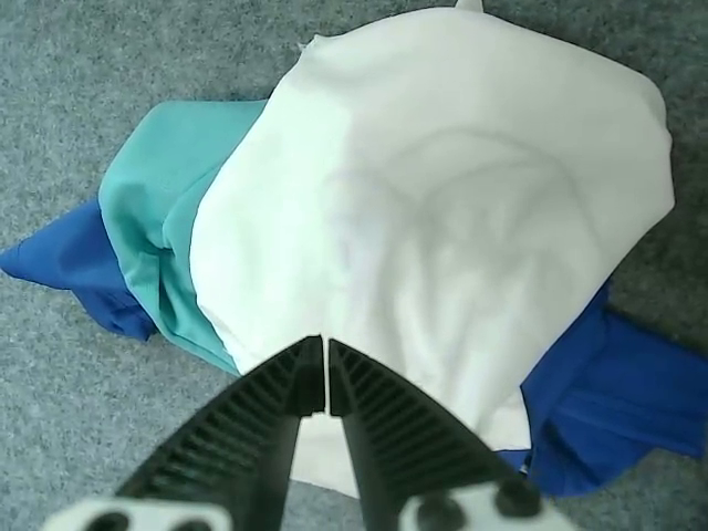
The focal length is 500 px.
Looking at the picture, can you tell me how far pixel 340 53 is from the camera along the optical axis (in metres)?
0.212

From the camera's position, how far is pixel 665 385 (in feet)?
0.768

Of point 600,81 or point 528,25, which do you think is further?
point 528,25

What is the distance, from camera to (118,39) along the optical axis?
0.291 metres

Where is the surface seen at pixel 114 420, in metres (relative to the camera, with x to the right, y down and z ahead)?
(-0.145, 0.095, 0.308)

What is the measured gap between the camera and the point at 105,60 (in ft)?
0.965

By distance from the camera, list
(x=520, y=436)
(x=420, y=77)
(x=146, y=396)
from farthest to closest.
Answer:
(x=146, y=396)
(x=520, y=436)
(x=420, y=77)

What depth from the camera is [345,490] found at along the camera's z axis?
0.233m

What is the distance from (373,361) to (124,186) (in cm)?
16.1

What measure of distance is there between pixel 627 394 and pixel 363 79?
18.8 centimetres

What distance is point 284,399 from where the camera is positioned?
105 mm

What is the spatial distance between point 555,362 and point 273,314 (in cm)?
13.1

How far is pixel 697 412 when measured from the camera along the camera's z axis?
23.1cm

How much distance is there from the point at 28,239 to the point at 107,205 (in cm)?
6.4

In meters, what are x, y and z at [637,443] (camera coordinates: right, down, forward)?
(0.136, 0.084, 0.238)

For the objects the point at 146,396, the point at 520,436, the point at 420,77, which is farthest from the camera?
the point at 146,396

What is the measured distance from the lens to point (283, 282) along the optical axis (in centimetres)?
19.9

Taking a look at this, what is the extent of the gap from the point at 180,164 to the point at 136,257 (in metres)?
0.051

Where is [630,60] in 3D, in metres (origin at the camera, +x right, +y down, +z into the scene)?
(0.134, -0.099, 0.241)

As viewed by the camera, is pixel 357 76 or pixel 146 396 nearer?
pixel 357 76

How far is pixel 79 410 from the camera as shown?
312 mm

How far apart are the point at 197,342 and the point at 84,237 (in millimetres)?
75
